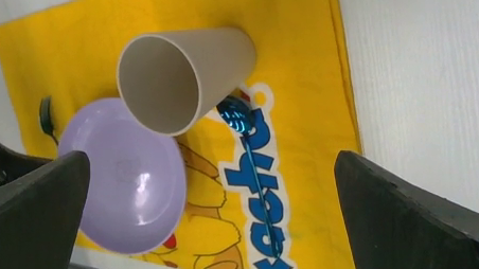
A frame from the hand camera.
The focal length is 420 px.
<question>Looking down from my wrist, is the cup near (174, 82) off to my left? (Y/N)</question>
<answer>Y</answer>
